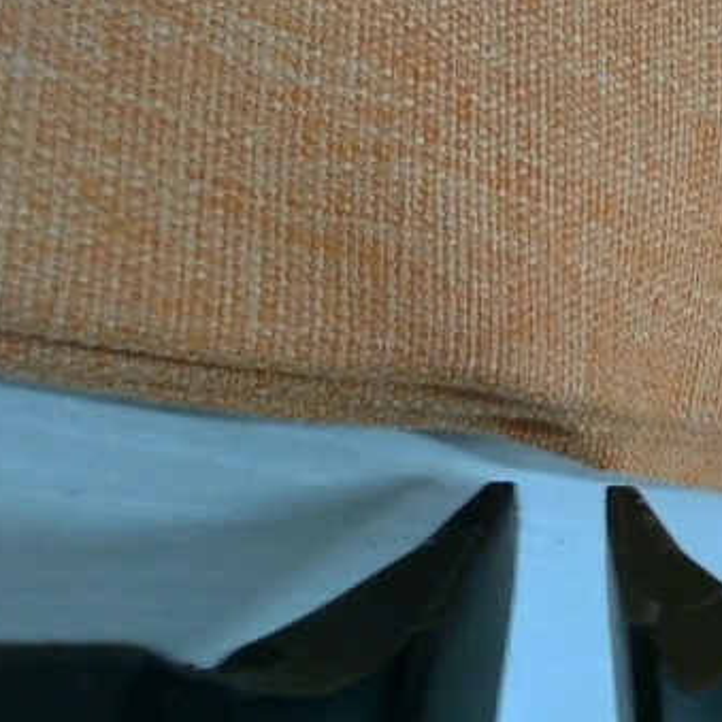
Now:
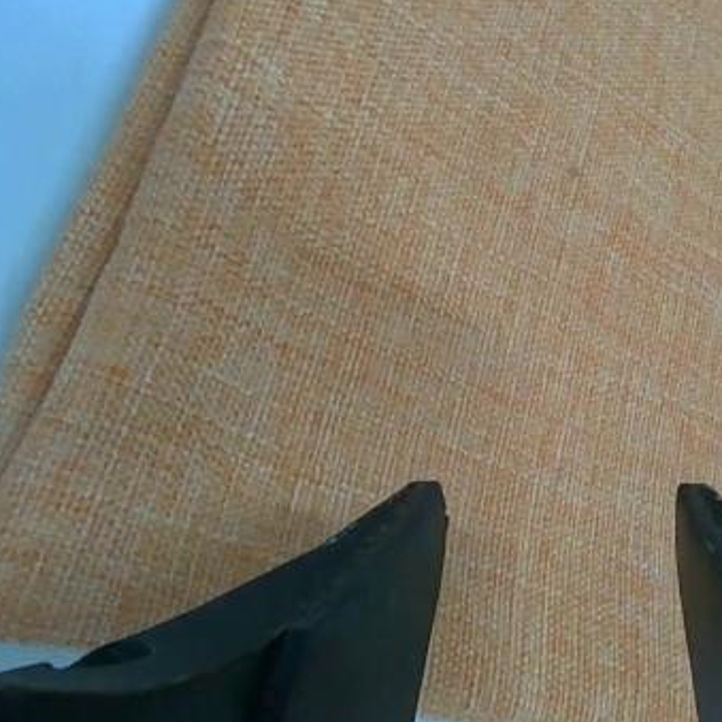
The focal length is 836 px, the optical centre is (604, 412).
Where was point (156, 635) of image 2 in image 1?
on the gripper
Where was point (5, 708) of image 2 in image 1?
on the gripper
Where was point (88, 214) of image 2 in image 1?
out of view
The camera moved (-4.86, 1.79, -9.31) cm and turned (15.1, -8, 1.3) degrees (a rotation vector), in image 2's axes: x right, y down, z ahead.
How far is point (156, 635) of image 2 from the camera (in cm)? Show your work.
Same point in image 1: it moves with the camera, so can't triangulate
Depth ≈ 8.1 cm
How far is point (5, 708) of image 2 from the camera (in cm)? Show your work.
Same point in image 1: it moves with the camera, so can't triangulate
Depth ≈ 4.2 cm
